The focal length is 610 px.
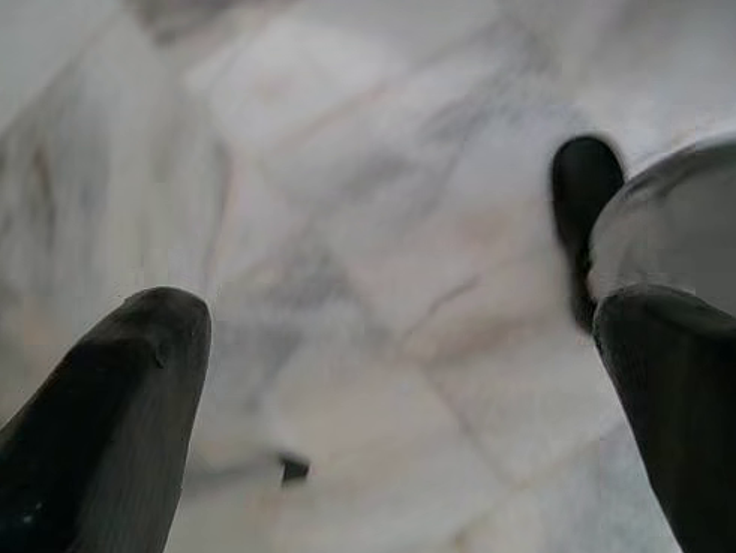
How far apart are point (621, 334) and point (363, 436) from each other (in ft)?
1.92

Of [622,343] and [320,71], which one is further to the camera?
[320,71]

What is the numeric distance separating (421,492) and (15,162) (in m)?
0.59

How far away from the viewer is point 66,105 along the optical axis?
687 millimetres

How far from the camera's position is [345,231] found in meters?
0.63

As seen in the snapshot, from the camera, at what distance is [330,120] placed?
2.024 ft

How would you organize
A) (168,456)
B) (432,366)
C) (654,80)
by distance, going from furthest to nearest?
(432,366) > (654,80) > (168,456)

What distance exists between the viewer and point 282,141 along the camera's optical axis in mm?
631

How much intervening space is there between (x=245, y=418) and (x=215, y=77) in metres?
0.37

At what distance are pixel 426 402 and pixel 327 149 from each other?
27.9 cm

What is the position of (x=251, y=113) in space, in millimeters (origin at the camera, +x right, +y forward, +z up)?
(-121, 634, 169)

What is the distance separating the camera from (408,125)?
23.72 inches

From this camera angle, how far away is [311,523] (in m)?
0.68

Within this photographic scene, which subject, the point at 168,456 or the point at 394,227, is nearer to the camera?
the point at 168,456

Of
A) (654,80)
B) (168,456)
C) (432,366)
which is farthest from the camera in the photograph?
(432,366)

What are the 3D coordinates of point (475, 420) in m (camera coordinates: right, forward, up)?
(0.111, 0.632, -0.148)

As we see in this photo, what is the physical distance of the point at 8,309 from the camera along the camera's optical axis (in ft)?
2.42

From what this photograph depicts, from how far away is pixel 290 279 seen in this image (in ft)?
2.13

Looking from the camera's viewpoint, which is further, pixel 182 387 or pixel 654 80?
pixel 654 80

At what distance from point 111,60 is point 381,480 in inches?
21.29

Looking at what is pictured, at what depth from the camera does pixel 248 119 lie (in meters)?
0.64

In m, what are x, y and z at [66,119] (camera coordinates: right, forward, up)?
(-0.340, 0.689, 0.178)

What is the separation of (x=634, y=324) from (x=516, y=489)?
594 mm
